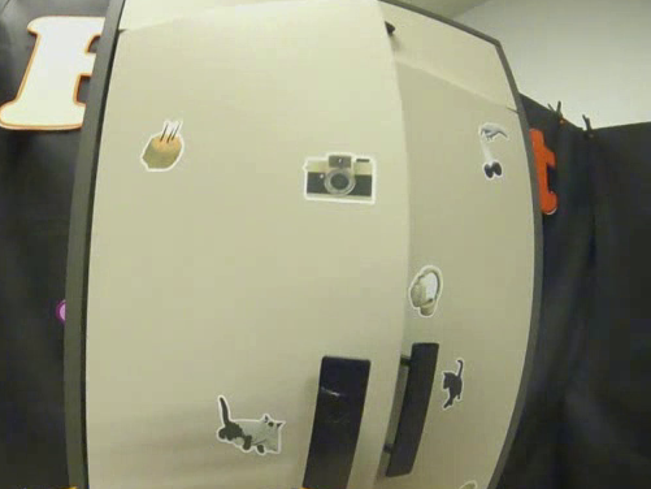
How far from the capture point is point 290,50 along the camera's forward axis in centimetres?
30.0

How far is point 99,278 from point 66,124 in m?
0.470

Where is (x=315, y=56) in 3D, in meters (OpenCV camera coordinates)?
(0.004, -0.165, 0.295)

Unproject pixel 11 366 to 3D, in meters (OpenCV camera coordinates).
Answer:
(-0.534, 0.227, 0.534)

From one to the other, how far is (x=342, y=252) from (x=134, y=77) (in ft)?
0.848

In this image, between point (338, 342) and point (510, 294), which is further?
point (510, 294)

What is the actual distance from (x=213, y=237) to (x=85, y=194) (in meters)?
0.128

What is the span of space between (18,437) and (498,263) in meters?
0.823

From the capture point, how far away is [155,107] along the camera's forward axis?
12.51 inches

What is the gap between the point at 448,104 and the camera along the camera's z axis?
445 mm

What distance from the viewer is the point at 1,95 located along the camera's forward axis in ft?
1.798

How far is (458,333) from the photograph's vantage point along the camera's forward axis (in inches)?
15.25

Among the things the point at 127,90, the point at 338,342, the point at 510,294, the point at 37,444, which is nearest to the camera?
the point at 338,342

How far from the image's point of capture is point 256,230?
285 mm

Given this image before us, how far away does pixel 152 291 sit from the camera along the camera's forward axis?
29.5 centimetres

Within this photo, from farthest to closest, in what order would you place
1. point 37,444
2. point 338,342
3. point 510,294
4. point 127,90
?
point 37,444 > point 510,294 > point 127,90 > point 338,342

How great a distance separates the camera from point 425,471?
1.204 ft

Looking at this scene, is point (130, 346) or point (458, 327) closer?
point (130, 346)

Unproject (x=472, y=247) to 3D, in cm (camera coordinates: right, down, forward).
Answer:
(15.3, -0.2, 41.2)

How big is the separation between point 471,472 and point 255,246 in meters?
0.394

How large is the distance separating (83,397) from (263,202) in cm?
23.5

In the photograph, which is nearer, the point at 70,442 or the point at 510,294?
the point at 70,442

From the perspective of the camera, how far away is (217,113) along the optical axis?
0.998ft
